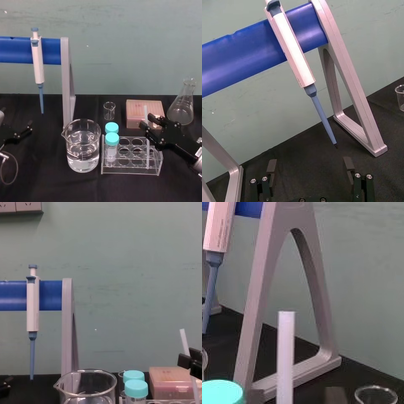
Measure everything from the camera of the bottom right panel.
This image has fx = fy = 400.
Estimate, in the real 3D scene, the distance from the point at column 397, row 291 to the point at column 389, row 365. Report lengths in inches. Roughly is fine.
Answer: around 6 in
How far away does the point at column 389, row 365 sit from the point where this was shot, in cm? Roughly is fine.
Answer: around 86 cm
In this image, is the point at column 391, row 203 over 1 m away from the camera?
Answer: no
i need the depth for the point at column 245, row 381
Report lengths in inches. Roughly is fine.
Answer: around 17 in
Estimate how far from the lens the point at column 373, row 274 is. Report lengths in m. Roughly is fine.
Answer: around 0.82 m
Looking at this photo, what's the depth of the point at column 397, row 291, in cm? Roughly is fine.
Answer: around 79 cm
